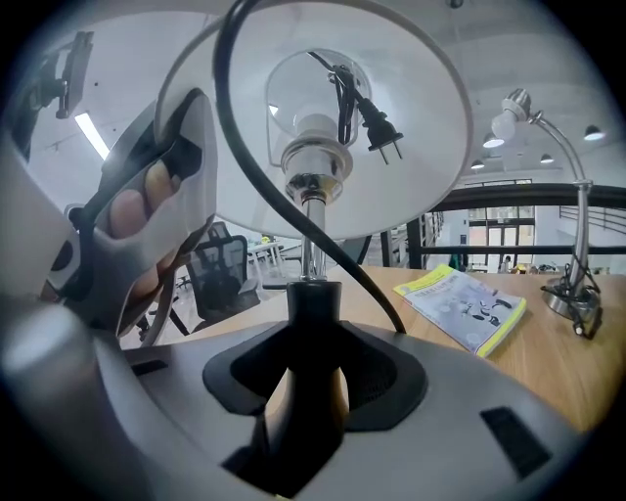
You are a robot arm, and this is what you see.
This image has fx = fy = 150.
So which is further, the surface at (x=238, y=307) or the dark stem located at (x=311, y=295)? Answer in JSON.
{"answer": "surface at (x=238, y=307)"}
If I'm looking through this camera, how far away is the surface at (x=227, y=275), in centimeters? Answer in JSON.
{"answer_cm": 101}
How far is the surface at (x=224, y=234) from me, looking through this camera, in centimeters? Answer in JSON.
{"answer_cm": 102}
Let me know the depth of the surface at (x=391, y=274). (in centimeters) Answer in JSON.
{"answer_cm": 48}
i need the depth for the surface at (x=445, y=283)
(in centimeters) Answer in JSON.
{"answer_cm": 30}
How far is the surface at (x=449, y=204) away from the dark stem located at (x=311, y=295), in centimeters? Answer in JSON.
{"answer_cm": 68}
